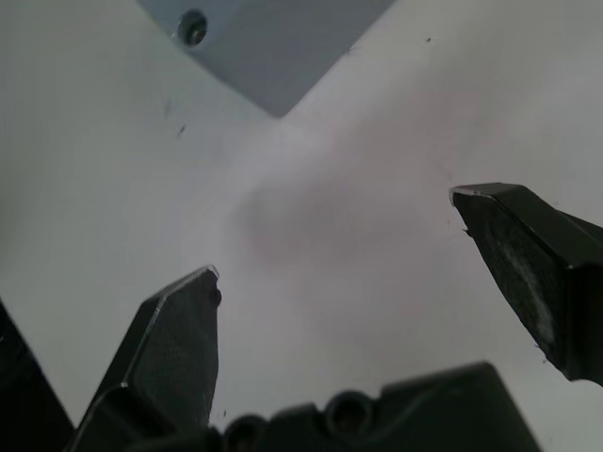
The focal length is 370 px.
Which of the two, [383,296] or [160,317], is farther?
[383,296]

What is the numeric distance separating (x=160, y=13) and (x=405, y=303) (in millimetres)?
117

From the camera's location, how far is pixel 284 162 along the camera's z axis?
133mm

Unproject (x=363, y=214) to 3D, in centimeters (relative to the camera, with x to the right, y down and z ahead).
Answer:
(2.1, -0.3, 12.5)

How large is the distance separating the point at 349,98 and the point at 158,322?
95 mm

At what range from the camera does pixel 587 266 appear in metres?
0.060

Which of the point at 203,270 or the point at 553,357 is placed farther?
the point at 203,270

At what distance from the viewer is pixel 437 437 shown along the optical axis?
4.4cm

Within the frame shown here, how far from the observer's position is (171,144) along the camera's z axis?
13.9 centimetres

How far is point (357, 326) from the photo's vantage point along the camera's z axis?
120mm

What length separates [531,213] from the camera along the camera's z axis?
73 mm

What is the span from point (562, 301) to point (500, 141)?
2.64 inches

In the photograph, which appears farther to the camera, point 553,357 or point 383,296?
point 383,296

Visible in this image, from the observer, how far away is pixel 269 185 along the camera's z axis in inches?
5.25

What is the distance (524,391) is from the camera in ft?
0.335

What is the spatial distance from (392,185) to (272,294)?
55 mm

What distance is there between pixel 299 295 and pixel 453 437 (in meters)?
0.084

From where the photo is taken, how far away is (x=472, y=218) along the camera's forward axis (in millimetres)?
92

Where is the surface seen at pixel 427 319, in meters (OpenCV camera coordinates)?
(0.038, 0.029, 0.112)

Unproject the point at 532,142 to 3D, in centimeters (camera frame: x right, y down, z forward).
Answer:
(7.1, -2.5, 11.3)

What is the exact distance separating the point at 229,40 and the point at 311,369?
0.107 meters
